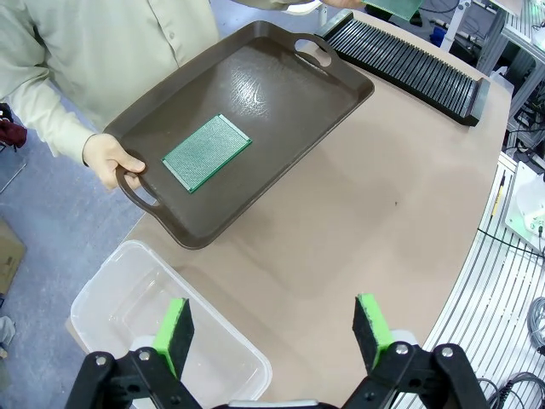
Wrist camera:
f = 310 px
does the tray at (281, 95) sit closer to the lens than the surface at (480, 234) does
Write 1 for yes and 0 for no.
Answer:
1
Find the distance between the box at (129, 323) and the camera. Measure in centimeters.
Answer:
Its depth is about 52.0 cm.
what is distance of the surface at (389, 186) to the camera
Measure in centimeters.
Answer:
About 59.4 cm.
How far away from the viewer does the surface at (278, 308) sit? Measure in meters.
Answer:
About 0.519 m from the camera.
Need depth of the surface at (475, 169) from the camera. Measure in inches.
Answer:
About 23.6 in from the camera.
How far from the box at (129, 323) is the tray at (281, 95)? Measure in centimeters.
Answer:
It's about 50.6 cm.
